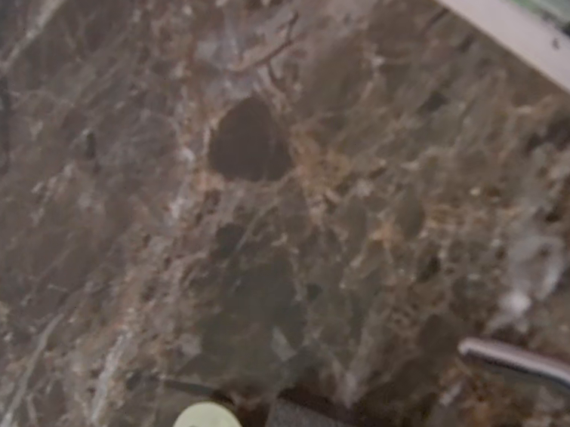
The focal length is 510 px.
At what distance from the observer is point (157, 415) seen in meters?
0.110

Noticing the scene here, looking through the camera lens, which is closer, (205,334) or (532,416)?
(532,416)

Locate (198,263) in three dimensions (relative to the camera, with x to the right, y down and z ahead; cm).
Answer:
(-1.8, 1.0, 10.6)

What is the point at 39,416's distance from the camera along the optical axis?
12.2 centimetres

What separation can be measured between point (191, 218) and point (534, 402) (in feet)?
0.240

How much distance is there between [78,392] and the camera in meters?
0.118

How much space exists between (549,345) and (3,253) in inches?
4.73

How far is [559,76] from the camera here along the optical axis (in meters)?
0.082

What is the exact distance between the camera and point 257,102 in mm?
101

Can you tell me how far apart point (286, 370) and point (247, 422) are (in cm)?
1.4

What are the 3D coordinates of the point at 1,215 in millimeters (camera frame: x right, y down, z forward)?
(-66, 1, 125)

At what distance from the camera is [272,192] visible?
0.329ft

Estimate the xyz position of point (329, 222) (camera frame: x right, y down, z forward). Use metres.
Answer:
(0.009, 0.002, 0.096)

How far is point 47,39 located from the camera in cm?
11.9

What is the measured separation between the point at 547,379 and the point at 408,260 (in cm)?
3.0

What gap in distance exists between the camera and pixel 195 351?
10.7 cm

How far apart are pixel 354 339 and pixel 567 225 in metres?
0.042

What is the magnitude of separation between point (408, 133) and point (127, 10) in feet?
0.207

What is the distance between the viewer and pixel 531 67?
0.274 feet

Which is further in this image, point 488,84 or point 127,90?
point 127,90

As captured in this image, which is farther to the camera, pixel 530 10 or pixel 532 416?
pixel 530 10
